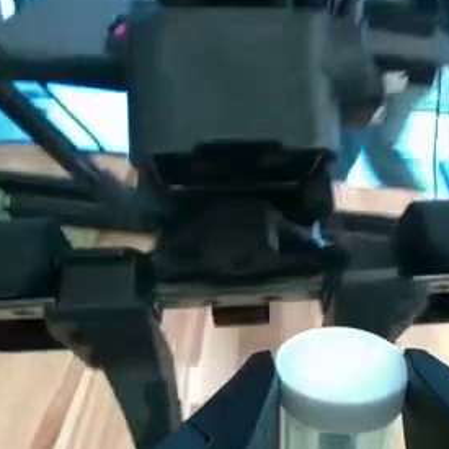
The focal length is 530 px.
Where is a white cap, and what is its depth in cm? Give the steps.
Location: (338, 363)
Edges: (281, 380), (405, 380)
Size in the image = 405 - 281 = 124 px
True size ≈ 2.2 cm
Depth = focal length * true size / size in the image = 530 * 2.2 / 124 = 9.4 cm
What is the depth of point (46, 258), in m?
0.150
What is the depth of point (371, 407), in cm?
9.2
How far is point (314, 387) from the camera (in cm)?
9.3
